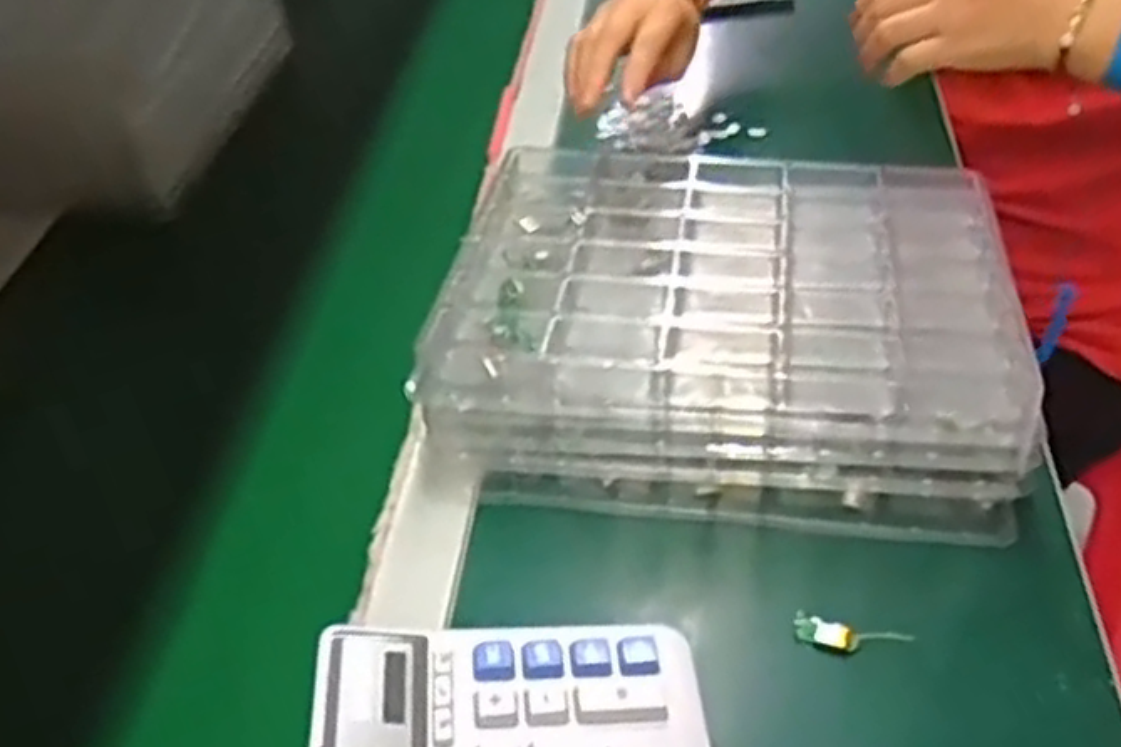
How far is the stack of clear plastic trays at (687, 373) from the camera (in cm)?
63.2
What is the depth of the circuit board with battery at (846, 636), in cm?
51.5
